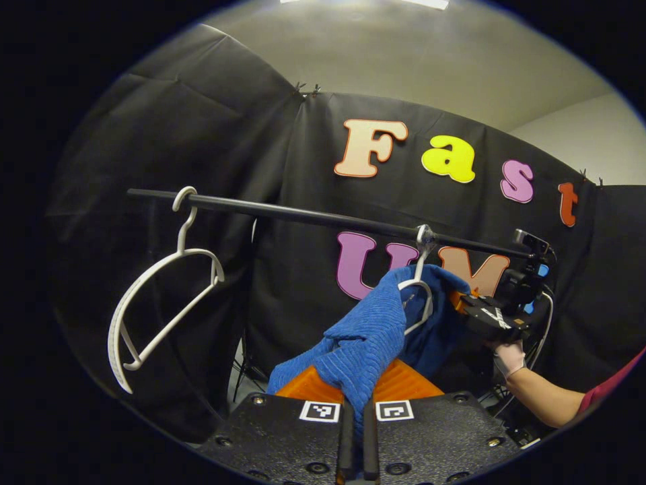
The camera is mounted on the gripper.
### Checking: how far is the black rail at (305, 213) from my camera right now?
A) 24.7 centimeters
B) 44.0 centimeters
A

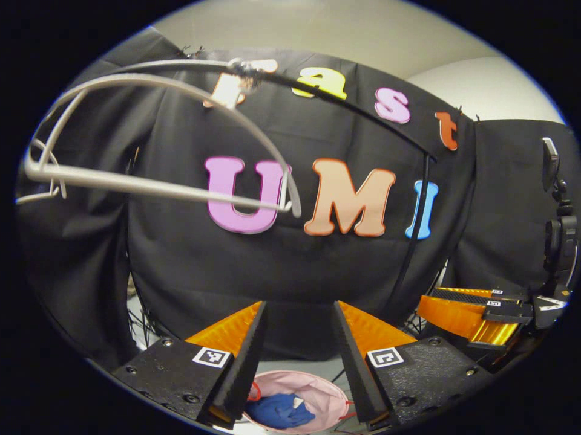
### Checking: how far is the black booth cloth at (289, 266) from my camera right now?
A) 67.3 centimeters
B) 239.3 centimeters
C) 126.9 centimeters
A

